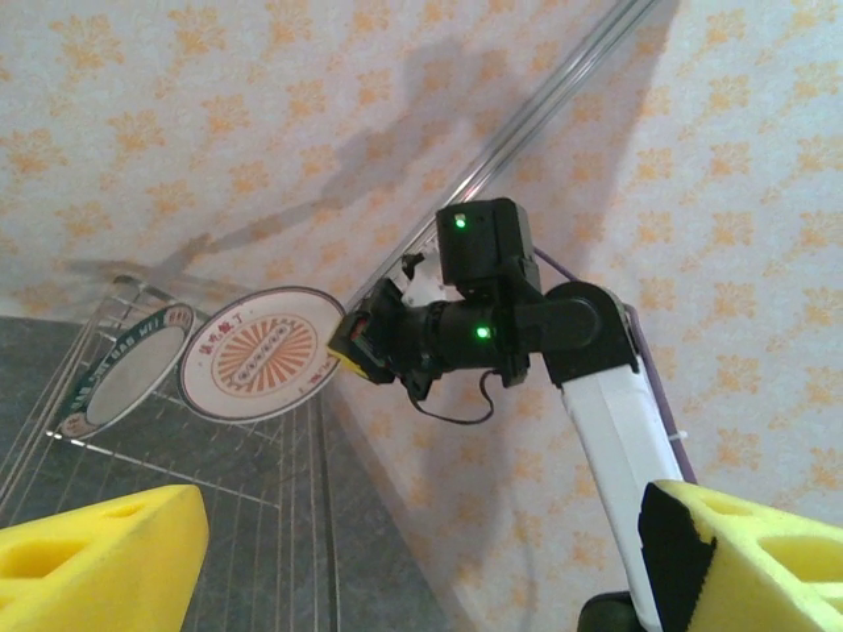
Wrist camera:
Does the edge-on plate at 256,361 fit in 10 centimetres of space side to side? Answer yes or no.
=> no
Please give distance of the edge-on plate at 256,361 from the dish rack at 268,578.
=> approx. 27.1 centimetres
